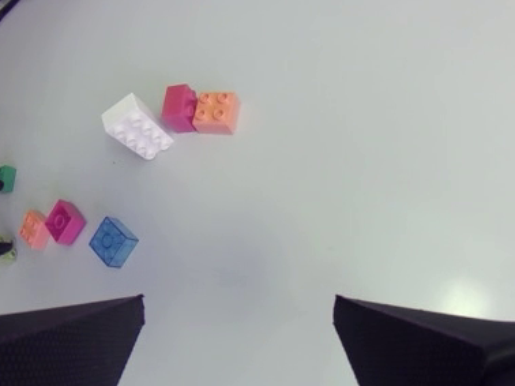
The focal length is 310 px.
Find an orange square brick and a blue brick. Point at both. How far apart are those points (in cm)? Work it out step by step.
Orange square brick: pixel (217, 111), depth ≈ 23.4 cm
Blue brick: pixel (113, 240), depth ≈ 24.2 cm
Offset in the image plane ≈ 13.5 cm
Depth offset = 24.2 - 23.4 = 0.8 cm
Total distance = sqrt(offset in the image plane^2 + depth offset^2) = sqrt(13.5^2 + 0.8^2) = 13.5 cm
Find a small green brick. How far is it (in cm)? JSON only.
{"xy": [4, 172], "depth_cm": 30.5}
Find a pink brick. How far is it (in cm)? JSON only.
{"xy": [66, 221], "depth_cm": 26.0}
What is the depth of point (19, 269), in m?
0.29
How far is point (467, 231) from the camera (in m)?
0.19
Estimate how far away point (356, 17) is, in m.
0.24
